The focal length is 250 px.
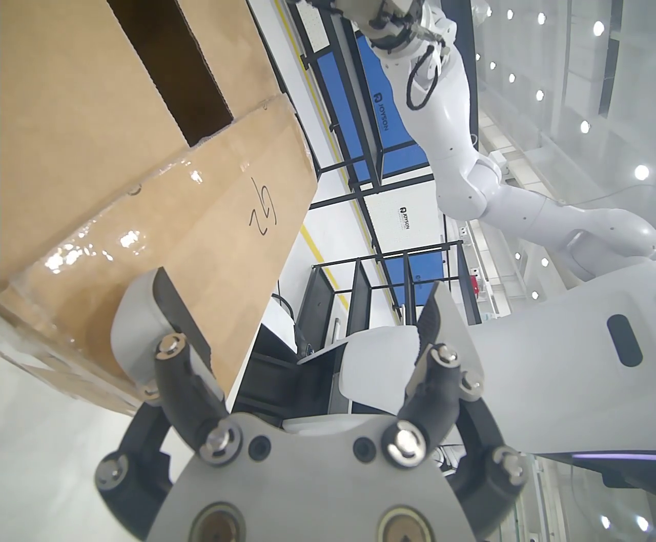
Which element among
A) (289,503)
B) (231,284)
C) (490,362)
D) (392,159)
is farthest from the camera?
(392,159)

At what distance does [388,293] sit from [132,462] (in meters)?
4.034

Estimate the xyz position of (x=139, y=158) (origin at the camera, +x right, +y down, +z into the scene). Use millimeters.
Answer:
(-83, -56, 113)

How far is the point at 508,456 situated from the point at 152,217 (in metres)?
0.160

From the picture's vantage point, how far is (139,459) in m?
0.067

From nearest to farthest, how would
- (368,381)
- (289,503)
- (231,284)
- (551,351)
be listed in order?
1. (289,503)
2. (231,284)
3. (551,351)
4. (368,381)

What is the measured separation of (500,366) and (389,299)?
12.131 ft

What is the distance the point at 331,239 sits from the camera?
2493 millimetres

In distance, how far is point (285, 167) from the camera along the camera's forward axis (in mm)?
251

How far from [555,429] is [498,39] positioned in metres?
6.249

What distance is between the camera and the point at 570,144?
3.405 m

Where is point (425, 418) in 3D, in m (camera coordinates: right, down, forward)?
(0.030, 0.038, 0.064)

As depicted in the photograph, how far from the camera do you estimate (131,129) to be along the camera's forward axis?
0.111 m

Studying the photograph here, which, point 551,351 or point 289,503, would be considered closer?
point 289,503

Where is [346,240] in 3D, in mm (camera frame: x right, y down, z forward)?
(381, -403, 2884)

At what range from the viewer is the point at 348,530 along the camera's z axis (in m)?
0.045

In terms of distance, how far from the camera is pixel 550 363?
0.322 meters

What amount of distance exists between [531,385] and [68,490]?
542mm

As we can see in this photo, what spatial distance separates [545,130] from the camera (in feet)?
12.260

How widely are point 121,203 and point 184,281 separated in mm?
46

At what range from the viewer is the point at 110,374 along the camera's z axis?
92 mm

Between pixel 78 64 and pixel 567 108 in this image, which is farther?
pixel 567 108

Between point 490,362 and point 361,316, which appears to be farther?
point 361,316
